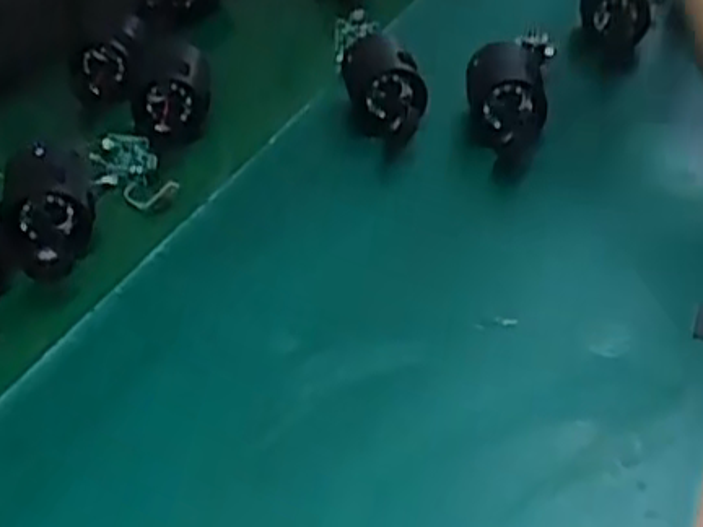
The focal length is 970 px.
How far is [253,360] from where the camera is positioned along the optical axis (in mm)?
534

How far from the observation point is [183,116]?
755 millimetres

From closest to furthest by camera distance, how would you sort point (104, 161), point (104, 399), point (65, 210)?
point (104, 399), point (65, 210), point (104, 161)

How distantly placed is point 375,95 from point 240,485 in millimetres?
374

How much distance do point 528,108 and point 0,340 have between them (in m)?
0.40

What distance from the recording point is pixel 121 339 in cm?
55.5

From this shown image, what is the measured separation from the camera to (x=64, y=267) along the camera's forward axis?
58.4cm

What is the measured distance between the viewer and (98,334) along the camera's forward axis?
0.56 meters

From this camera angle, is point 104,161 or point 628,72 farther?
point 628,72

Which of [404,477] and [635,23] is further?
[635,23]

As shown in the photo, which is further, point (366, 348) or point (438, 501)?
point (366, 348)

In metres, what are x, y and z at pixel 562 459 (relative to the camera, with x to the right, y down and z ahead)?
(0.101, 0.094, 0.467)

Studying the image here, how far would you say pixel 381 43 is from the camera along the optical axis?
73.2cm

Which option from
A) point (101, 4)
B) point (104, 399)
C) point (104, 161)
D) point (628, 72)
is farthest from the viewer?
point (101, 4)

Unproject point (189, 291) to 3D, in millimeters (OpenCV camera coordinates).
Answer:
(-100, 18, 594)

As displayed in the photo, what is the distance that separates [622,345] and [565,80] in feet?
1.00

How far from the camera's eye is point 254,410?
0.51 m

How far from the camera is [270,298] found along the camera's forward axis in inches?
23.09

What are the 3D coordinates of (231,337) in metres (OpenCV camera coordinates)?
(-0.068, 0.042, 0.551)

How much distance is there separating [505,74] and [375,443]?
34.0 cm

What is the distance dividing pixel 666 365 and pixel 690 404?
1.33 inches

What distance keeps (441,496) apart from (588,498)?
0.07 meters

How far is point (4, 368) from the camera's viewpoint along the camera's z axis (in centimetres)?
56.7
